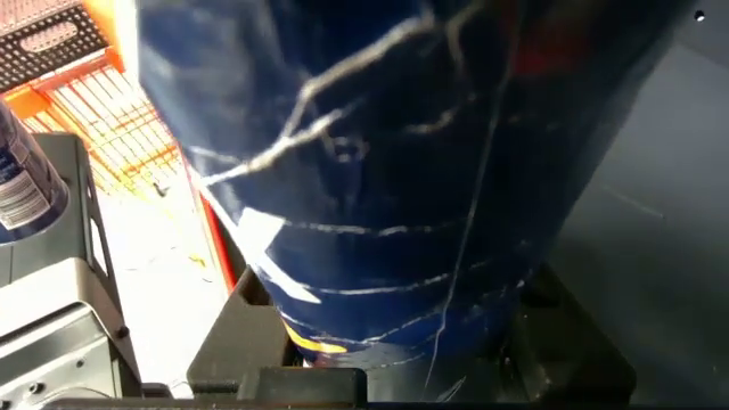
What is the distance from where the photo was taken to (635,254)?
0.169m

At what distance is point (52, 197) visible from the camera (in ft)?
0.909

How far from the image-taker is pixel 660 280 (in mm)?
162

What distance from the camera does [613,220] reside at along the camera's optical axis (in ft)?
0.588

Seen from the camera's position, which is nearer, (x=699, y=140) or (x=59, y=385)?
(x=699, y=140)

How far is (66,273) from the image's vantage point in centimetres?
33.5

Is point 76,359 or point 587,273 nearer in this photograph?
point 587,273

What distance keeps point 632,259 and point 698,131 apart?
0.271 feet

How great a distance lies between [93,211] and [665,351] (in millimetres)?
487

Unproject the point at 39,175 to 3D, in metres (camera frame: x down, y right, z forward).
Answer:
(-0.019, -0.229, 0.267)

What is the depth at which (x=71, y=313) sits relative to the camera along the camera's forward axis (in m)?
0.322

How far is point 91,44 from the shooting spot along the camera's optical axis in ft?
1.853

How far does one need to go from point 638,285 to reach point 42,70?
748mm

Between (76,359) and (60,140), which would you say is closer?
(76,359)

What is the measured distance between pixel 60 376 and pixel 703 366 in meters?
0.426

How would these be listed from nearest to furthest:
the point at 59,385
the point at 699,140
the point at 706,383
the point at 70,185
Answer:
the point at 706,383 < the point at 699,140 < the point at 59,385 < the point at 70,185

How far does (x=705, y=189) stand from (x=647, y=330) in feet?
0.254

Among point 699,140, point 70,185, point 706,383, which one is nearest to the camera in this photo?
point 706,383

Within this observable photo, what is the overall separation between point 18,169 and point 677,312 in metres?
0.381

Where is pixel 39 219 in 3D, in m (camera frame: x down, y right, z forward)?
(0.011, -0.231, 0.270)

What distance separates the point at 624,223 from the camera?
0.177 m

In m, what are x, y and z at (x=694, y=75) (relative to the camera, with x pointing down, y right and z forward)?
(-0.071, 0.185, 0.209)

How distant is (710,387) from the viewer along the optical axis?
140 mm
